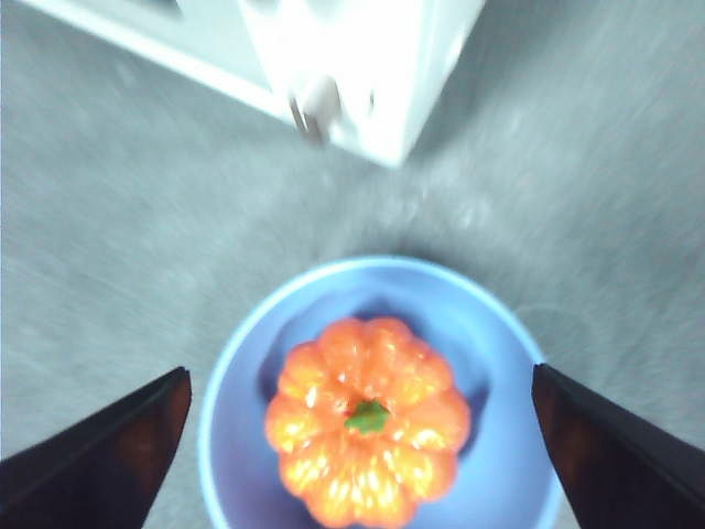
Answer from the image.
my fingertips and the bowl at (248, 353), less than 6 centimetres apart? no
how far to the pumpkin from the fingertips
Tell me briefly. About 6.7 centimetres.
